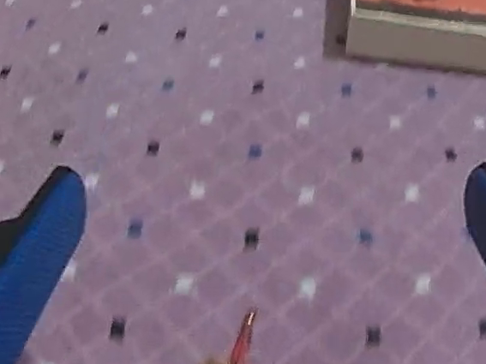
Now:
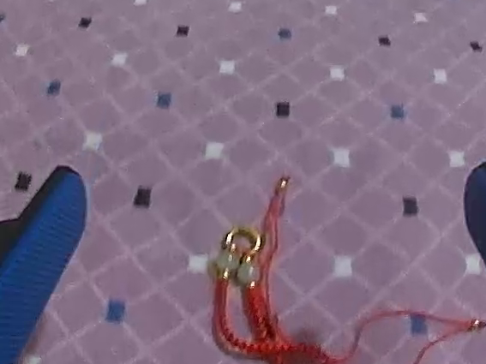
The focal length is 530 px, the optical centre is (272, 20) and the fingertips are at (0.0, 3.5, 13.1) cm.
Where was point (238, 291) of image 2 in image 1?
out of view
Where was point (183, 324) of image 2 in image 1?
out of view
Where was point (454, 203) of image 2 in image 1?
[417, 331]
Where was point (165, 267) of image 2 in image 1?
out of view
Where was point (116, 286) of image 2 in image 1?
out of view
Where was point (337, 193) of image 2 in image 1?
[302, 324]
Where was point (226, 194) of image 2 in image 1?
[196, 328]
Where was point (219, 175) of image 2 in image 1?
[190, 308]
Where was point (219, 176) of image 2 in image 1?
[190, 310]
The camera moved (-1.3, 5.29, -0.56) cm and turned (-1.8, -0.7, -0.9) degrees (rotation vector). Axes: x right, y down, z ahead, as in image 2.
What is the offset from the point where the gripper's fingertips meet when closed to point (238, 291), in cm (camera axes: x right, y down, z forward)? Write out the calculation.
In image 1: out of view, so can't triangulate
Estimated depth ≈ 17.0 cm
Right of the camera ≈ -1.2 cm
Down from the camera ≈ 9.6 cm
Offset = (right, down, depth) − fingertips = (-1.2, 9.6, 17.0) − (0.0, 3.5, 13.1) = (-1.2, 6.1, 3.9) cm
Between the fingers? no
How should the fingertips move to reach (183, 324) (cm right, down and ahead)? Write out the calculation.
In image 1: out of view, so can't triangulate
Estimated depth ≈ 16.0 cm
Right of the camera ≈ -3.1 cm
Down from the camera ≈ 10.6 cm
Offset = (right, down, depth) − fingertips = (-3.1, 10.6, 16.0) − (0.0, 3.5, 13.1) = (-3.1, 7.1, 2.9) cm
Between the fingers? no
